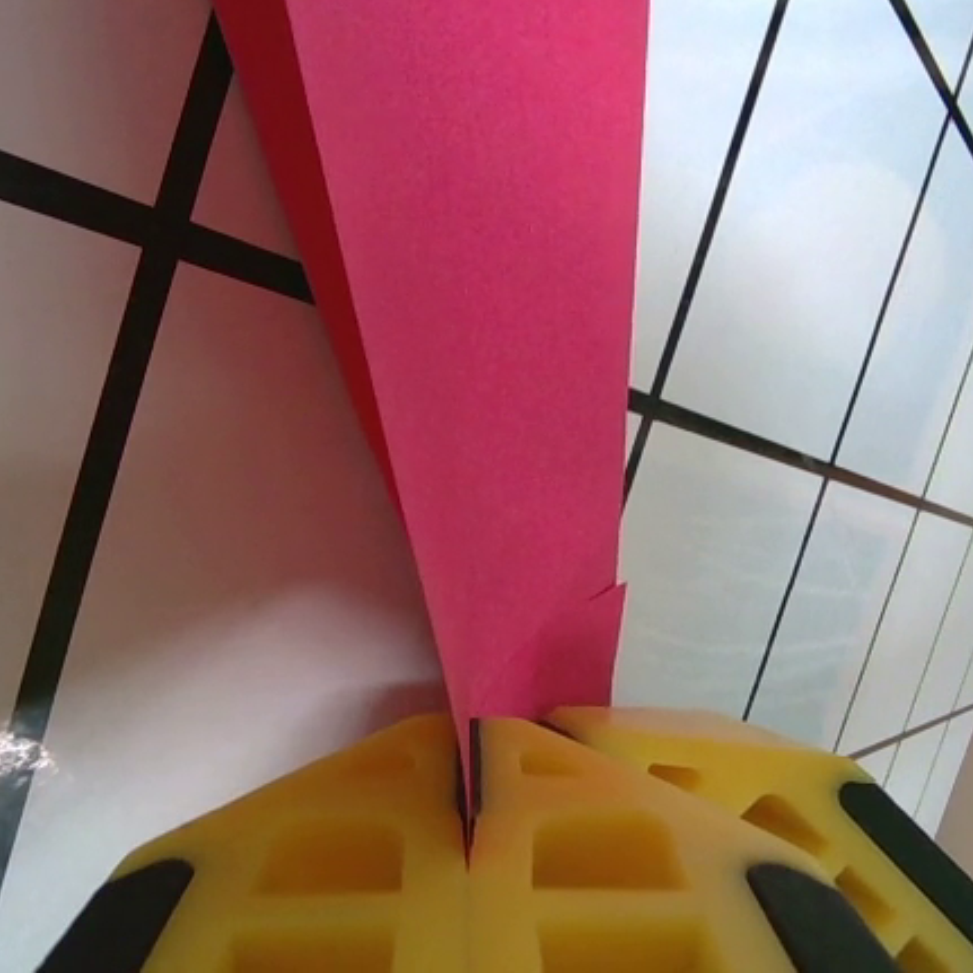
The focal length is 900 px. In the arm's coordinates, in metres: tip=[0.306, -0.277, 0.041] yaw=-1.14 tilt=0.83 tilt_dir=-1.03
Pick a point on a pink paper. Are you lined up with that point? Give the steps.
Pink paper: pixel (439, 48)
Spot straight below the gripper: (286, 642)
Offset right in the image ≈ 0.023 m
Offset up in the image ≈ 0.070 m
Image right, in the arm's axes = (cos(yaw), sin(yaw)) = (cos(-1.14), sin(-1.14)) = (0.418, -0.909)
Image up, in the arm's axes = (-sin(yaw), cos(yaw)) = (0.909, 0.418)
Move = offset right × image right + offset up × image up = 0.023 × (0.418, -0.909) + 0.070 × (0.909, 0.418) = (0.073, 0.008) m
New position = tip + move = (0.306, -0.277) + (0.073, 0.008) = (0.379, -0.269) m
Length of the move = √(0.073² + 0.008²) = 0.073 m
Lined up (within 0.02 m)? 0.073 ≥ 0.02, so no
